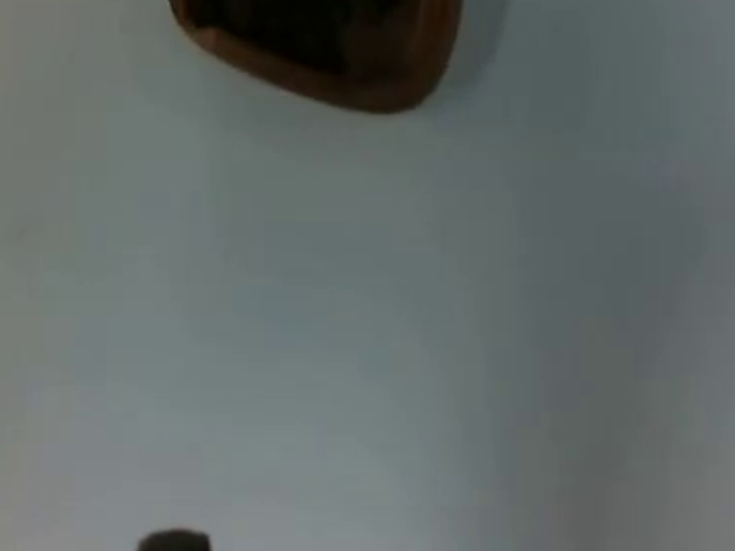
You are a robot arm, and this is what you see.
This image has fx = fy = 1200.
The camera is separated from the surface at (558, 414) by 39.3 centimeters.
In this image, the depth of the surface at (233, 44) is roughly 38.2 centimeters.
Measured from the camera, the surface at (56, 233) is 39.8 centimeters away.
